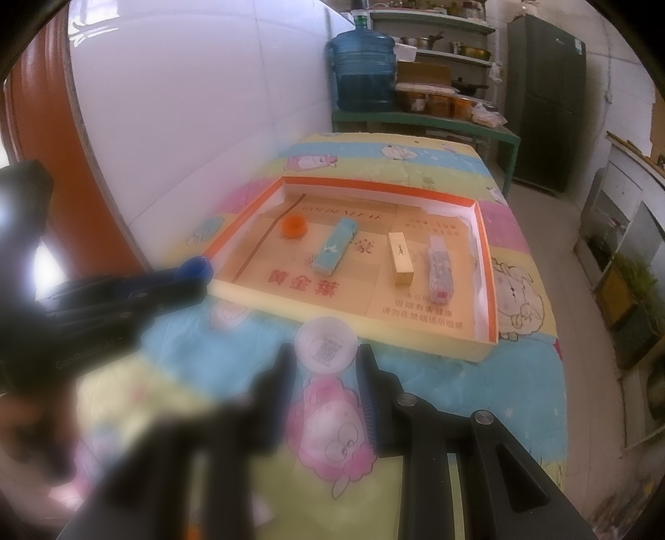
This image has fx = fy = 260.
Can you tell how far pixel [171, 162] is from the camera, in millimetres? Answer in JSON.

{"estimate_mm": 300}

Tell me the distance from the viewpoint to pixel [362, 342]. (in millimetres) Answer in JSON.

{"estimate_mm": 211}

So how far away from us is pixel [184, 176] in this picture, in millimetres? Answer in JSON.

{"estimate_mm": 334}

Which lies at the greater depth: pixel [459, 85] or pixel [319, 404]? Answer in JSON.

{"estimate": "pixel [459, 85]"}

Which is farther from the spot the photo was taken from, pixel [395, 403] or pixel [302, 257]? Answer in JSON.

{"estimate": "pixel [302, 257]"}

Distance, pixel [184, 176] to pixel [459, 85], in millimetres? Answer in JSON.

{"estimate_mm": 2147}

